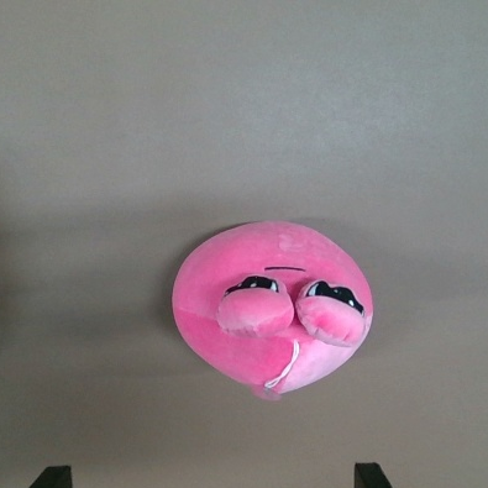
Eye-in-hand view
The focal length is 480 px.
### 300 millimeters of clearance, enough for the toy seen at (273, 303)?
yep

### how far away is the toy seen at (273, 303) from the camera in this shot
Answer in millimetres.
329 millimeters

